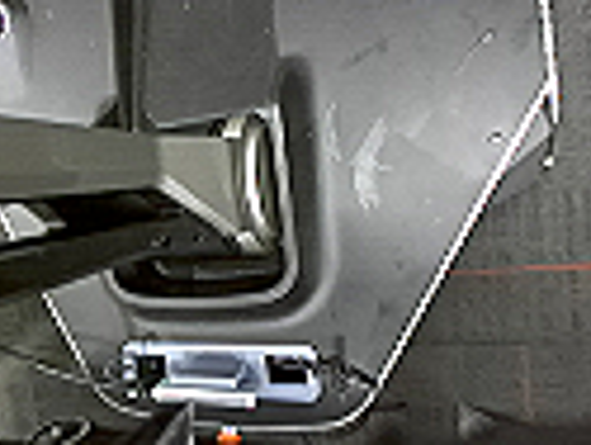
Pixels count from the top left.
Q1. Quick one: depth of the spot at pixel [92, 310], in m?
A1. 0.471 m.

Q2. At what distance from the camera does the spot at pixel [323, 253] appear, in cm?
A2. 40.3 cm.

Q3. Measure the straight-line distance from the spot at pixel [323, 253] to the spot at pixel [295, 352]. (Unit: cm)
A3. 10.4 cm.

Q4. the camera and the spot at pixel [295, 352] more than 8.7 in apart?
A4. Yes.

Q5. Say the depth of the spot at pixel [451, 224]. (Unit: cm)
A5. 37.3 cm.

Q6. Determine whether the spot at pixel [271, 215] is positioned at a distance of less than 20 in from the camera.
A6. Yes.

